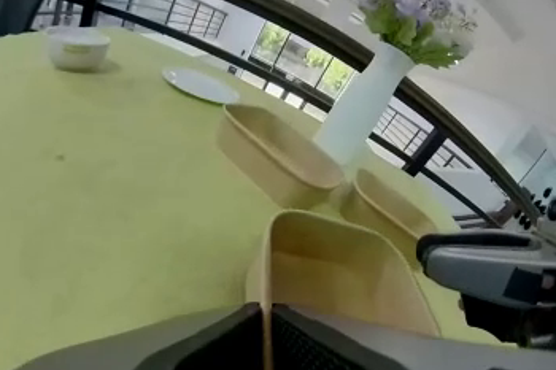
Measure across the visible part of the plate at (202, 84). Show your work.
Physical size ≈ 14.5 cm
Edges: (164, 71), (237, 100)
Size in the image = √((237 − 164)² + (100 − 71)²) = 79 px
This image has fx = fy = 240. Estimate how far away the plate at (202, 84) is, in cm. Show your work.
Distance = focal length × physical size ÷ size in the image = 240 × 14.5 ÷ 79 = 44.1 cm
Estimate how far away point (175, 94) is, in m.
0.35
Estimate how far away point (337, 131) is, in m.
0.44
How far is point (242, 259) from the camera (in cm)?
17.9
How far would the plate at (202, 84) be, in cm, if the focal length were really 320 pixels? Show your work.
Distance = focal length × physical size ÷ size in the image = 320 × 14.5 ÷ 79 = 58.7 cm
